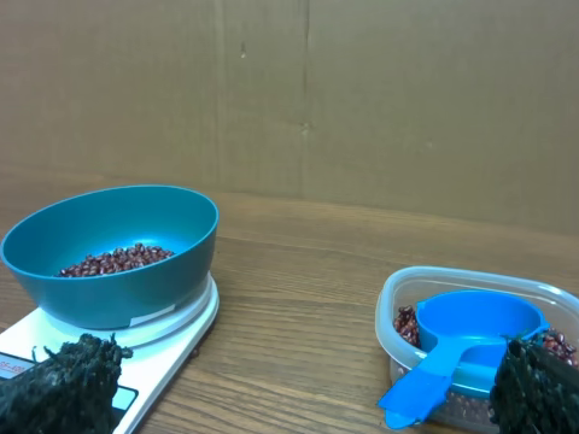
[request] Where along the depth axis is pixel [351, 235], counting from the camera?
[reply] The camera is 540 millimeters from pixel [351, 235].
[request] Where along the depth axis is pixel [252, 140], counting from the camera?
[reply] The camera is 639 millimeters from pixel [252, 140].
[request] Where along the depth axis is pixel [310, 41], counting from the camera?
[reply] The camera is 557 millimeters from pixel [310, 41].
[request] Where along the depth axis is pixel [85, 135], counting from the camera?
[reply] The camera is 731 millimeters from pixel [85, 135].
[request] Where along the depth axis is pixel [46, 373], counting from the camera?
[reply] The camera is 74 millimeters from pixel [46, 373].
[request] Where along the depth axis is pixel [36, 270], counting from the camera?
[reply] The camera is 341 millimeters from pixel [36, 270].
